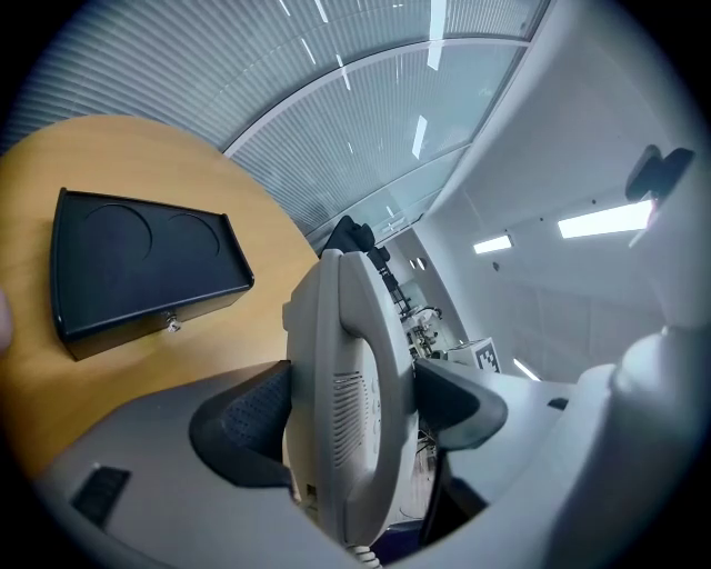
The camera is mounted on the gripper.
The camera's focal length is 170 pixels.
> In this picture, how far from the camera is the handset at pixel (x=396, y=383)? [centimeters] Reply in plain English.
Looking through the camera, the handset at pixel (x=396, y=383) is about 8.1 cm away.
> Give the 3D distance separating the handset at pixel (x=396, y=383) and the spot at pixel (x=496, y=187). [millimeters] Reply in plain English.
Measured point to point, the handset at pixel (x=396, y=383) and the spot at pixel (x=496, y=187) are 3735 mm apart.
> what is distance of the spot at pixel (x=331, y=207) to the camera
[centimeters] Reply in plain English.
From the viewpoint of this photo, the spot at pixel (x=331, y=207) is 134.8 cm away.
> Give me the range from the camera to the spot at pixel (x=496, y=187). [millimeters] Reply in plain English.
Looking through the camera, the spot at pixel (x=496, y=187) is about 2234 mm away.
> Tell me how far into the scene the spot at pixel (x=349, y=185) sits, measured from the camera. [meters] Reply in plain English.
Along the camera's viewing axis, the spot at pixel (x=349, y=185) is 1.152 m out.
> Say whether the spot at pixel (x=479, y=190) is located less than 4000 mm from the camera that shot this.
Yes.
